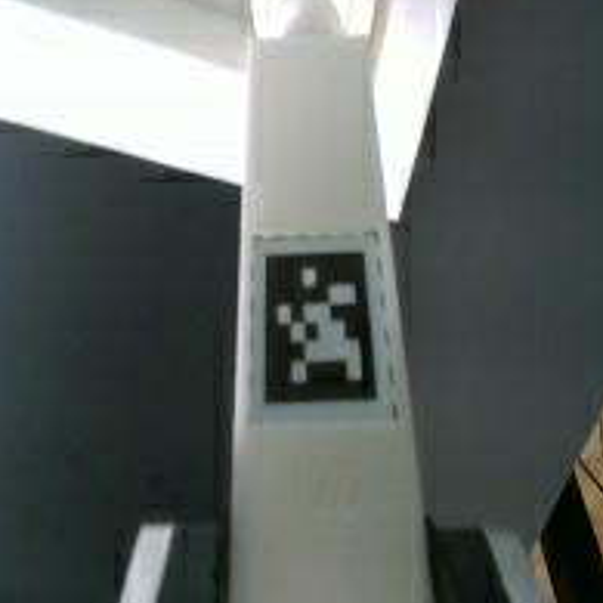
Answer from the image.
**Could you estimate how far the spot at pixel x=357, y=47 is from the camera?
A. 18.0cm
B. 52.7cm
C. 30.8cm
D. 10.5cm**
D.

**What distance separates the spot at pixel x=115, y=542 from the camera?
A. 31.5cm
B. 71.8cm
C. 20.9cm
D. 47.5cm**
A.

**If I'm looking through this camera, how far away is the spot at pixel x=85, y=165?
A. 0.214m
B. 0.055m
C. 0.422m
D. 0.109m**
A.

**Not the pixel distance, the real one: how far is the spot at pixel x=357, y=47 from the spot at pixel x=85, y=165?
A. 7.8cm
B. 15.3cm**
B.

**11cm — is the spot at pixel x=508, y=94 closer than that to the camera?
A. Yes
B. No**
B.

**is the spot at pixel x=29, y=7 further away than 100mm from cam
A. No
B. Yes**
B.

